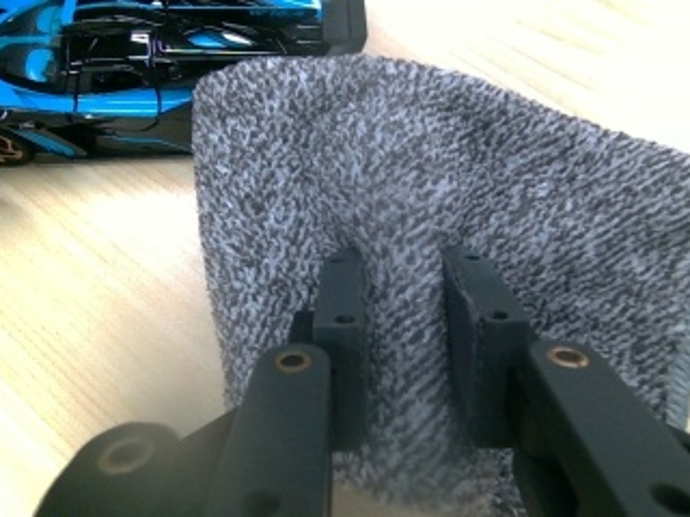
The distance between the camera and the grey knitted cloth near <464, 216> comes out to 9.1 centimetres.
In camera coordinates, pixel <654, 46> has a depth of 19.0 centimetres.
The depth of pixel <111, 334> is 14.0 centimetres.
The camera is separated from pixel <462, 220> by 9.0 centimetres.
Pixel <654, 46> and pixel <85, 341> are 24.0 centimetres apart.
